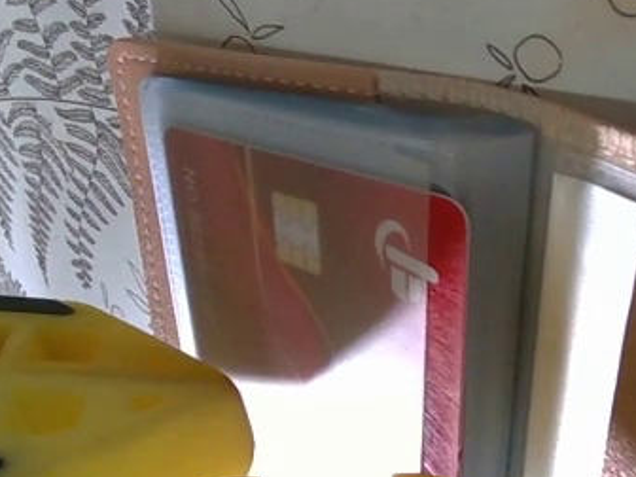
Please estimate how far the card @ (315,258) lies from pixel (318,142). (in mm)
18 millimetres

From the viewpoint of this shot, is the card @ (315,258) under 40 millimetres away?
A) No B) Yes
A) No

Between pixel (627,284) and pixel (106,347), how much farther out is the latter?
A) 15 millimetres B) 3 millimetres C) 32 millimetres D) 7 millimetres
C) 32 millimetres

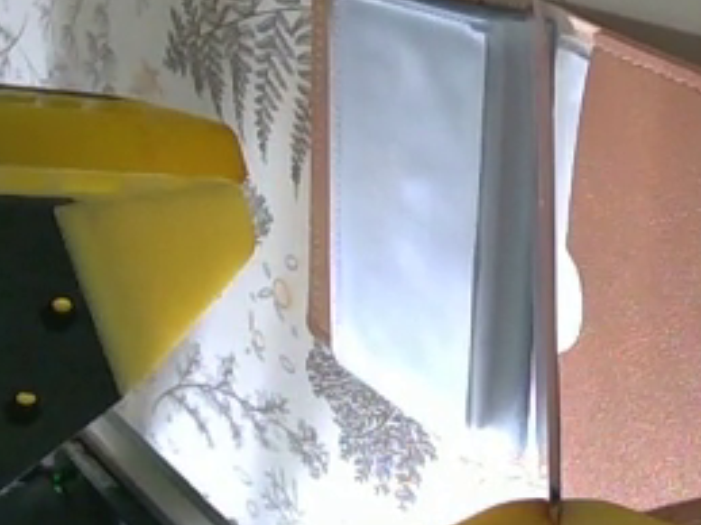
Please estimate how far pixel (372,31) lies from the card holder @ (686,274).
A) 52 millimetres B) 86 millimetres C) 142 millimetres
B) 86 millimetres

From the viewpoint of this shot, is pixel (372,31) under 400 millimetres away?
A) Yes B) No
A) Yes

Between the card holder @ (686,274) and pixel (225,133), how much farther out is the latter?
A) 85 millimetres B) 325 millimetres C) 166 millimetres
A) 85 millimetres

